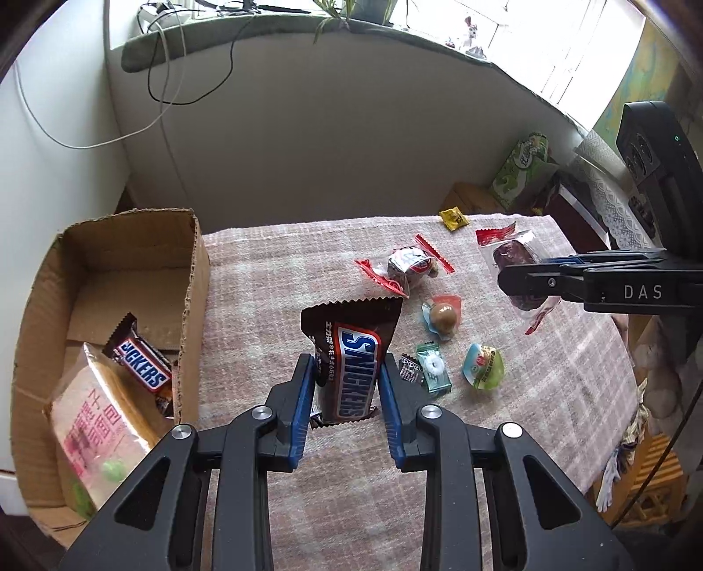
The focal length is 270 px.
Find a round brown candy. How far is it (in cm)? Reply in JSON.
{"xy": [443, 314], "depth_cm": 22.5}
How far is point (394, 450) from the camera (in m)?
0.070
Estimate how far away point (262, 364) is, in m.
0.190
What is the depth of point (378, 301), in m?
0.106
